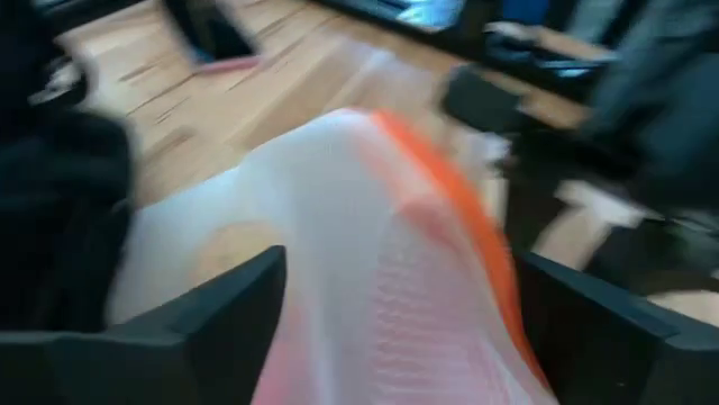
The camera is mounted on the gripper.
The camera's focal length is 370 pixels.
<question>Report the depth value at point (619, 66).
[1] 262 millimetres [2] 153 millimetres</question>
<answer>2</answer>
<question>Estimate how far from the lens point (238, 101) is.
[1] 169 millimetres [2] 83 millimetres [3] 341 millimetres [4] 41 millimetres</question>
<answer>3</answer>
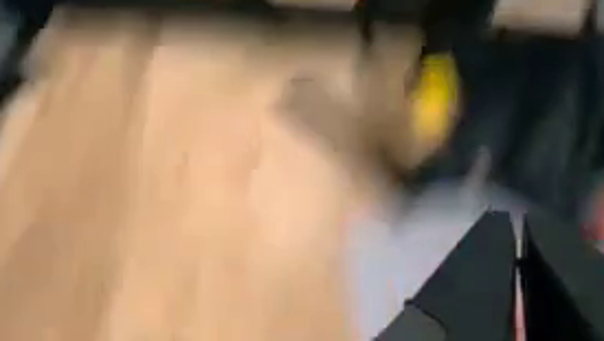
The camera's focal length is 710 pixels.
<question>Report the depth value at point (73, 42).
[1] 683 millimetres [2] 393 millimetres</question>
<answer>1</answer>
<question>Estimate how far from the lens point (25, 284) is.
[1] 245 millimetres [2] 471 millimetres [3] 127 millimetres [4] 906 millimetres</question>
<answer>2</answer>
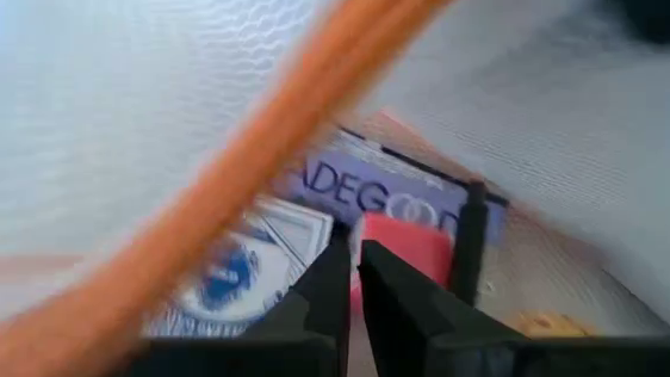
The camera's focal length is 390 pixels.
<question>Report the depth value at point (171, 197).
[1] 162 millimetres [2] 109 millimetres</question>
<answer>1</answer>
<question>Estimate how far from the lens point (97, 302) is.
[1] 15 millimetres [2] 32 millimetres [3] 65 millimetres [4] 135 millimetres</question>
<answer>4</answer>
